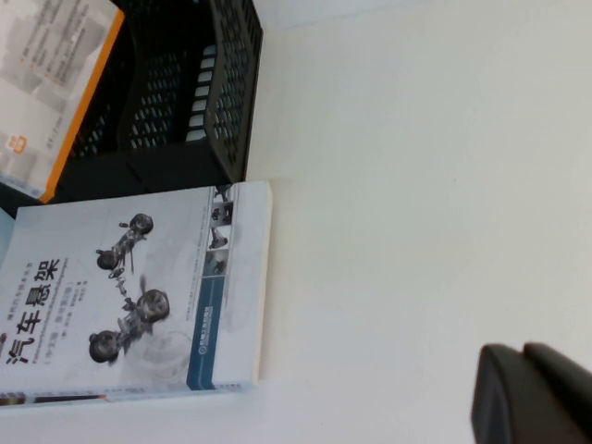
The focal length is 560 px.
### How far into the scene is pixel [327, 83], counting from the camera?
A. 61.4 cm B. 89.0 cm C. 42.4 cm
A. 61.4 cm

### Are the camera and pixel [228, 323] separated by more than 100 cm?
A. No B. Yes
A. No

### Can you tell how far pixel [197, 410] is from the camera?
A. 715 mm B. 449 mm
B. 449 mm

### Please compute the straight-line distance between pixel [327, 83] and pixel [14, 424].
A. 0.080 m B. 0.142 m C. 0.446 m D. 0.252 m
C. 0.446 m

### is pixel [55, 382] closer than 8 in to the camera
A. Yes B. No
B. No

